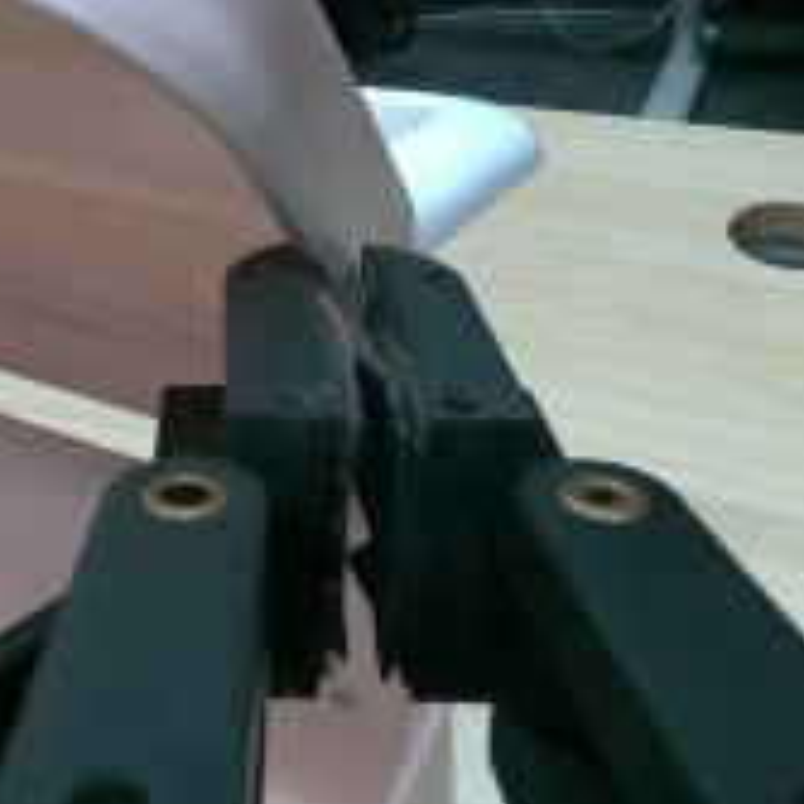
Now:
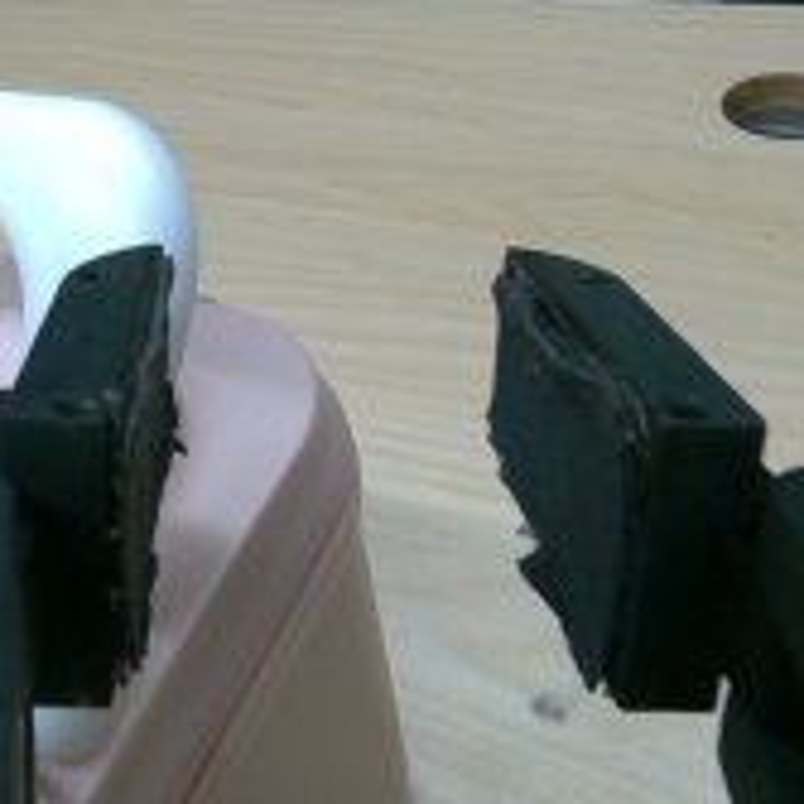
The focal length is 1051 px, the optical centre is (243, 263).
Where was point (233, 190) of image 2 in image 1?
hidden
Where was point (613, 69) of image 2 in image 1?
[624, 188]
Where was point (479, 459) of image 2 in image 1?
hidden
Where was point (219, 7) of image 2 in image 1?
hidden
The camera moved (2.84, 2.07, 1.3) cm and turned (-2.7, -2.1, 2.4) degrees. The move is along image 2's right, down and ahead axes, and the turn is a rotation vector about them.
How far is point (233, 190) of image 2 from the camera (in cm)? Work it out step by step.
Same point in image 1: hidden, so can't triangulate
Depth by eye ~ 46.0 cm
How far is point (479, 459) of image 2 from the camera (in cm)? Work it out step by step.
Same point in image 1: hidden, so can't triangulate
Depth by eye ~ 32.4 cm
